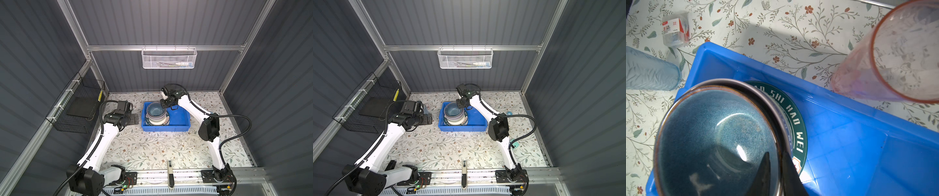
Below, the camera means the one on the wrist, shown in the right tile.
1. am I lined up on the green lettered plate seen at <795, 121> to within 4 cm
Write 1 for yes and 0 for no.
0
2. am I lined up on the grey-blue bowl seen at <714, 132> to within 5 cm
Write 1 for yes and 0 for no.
0
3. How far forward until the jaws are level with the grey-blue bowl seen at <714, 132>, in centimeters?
5.8 cm in the pointing direction.
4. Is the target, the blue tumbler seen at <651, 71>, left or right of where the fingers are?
Left, as far as I can tell.
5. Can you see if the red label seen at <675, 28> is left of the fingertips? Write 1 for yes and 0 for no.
1
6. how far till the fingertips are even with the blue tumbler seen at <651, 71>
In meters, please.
Around 0.160 m to go.
